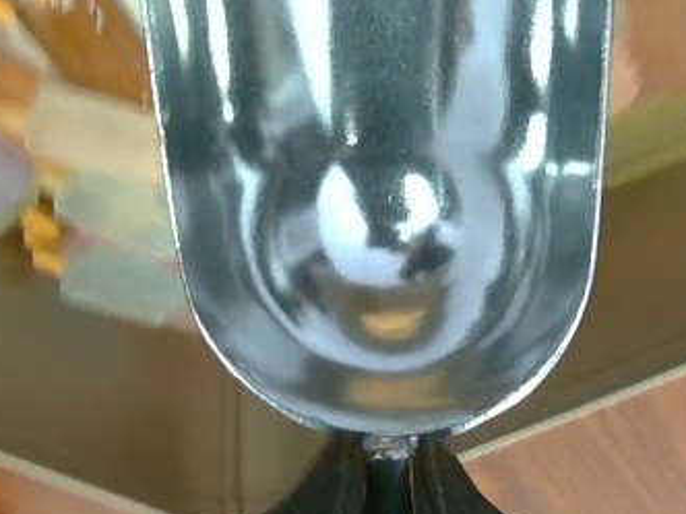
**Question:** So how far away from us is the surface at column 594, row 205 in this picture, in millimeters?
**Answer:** 113

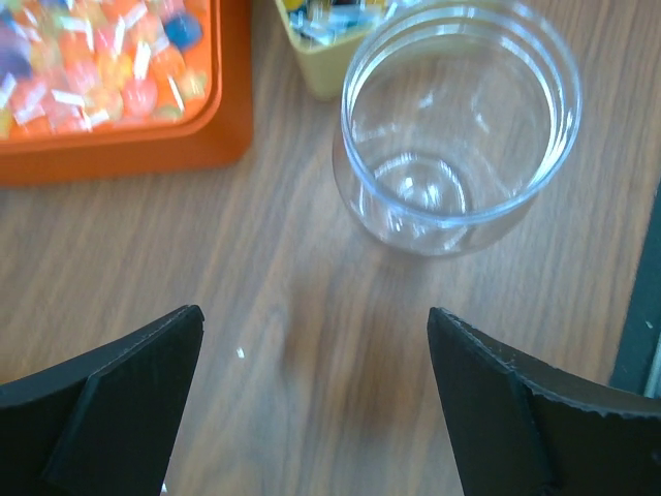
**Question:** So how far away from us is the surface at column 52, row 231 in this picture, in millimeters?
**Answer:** 251

